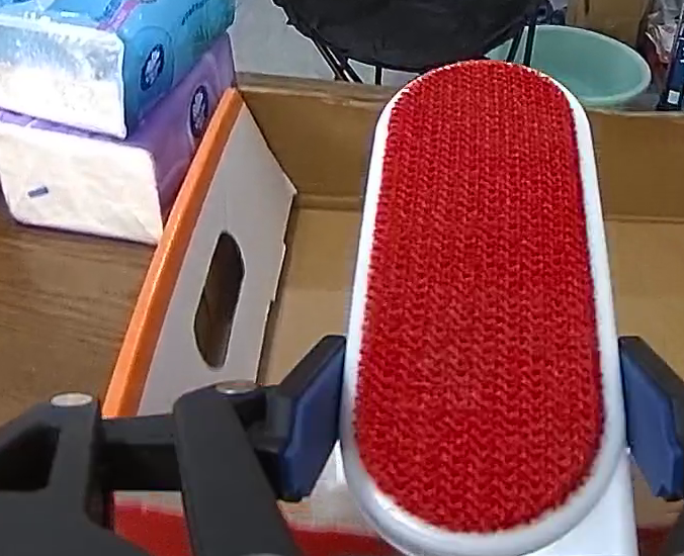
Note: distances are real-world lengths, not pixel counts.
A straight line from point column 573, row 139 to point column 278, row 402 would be 3.8 inches long.
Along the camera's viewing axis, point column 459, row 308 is 5.6 inches out.
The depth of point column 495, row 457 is 4.9 inches.
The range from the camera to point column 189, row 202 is 11.5 inches.
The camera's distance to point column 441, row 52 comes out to 52.7 inches.
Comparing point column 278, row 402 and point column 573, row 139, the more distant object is point column 573, row 139.
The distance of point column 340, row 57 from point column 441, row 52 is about 7.4 inches.
